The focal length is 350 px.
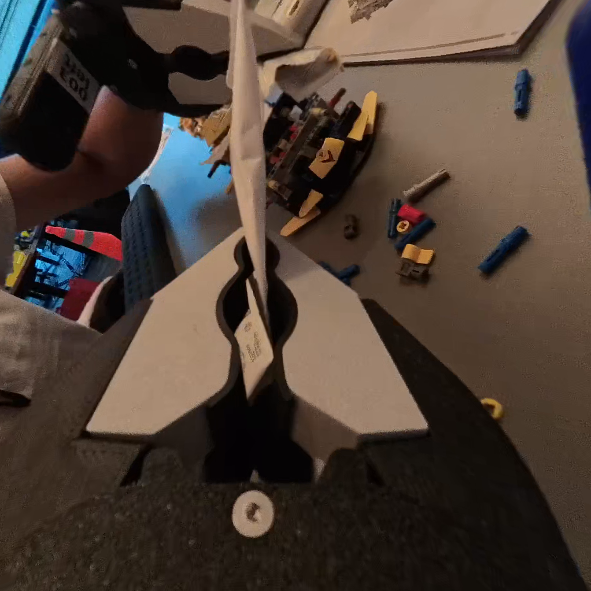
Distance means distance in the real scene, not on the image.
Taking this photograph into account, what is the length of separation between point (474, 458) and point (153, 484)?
5.3 cm

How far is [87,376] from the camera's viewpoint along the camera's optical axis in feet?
0.235

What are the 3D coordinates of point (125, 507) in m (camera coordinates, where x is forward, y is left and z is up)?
(0.050, 0.025, -0.030)

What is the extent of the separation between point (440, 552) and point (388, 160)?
0.740 ft

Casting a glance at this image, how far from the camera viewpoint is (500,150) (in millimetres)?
184

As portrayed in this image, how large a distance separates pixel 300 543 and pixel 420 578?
0.015 m

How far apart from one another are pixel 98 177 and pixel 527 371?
482mm

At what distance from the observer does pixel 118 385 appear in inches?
2.78

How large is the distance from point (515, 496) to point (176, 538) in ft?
0.168

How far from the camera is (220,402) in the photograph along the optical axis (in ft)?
0.231

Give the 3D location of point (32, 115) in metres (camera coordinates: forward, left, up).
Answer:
(0.186, 0.156, 0.107)

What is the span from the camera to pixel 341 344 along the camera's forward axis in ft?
0.277

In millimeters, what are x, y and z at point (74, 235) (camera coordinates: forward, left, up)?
(2307, 1562, 432)

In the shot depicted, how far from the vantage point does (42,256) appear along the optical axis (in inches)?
165.11

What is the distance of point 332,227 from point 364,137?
6.8 cm

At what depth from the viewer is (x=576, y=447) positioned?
0.135 meters

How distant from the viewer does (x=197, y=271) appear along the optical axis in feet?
0.341

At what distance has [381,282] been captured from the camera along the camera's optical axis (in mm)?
210
